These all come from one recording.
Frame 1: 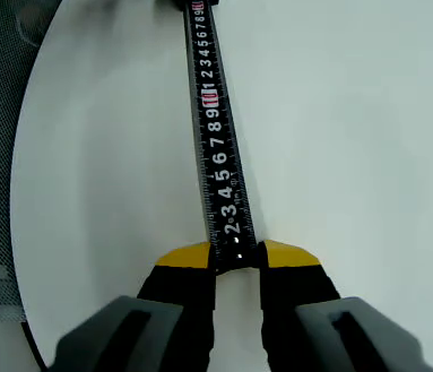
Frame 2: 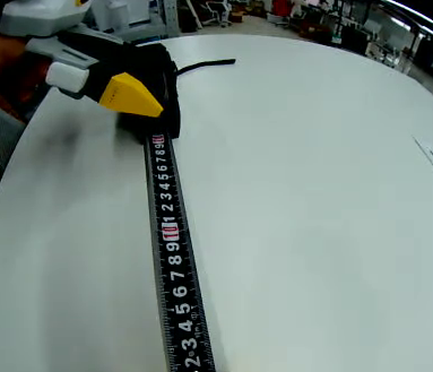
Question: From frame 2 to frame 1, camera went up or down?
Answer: down

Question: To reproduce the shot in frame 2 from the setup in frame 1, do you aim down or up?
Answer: up

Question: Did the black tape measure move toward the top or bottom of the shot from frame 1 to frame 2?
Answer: bottom

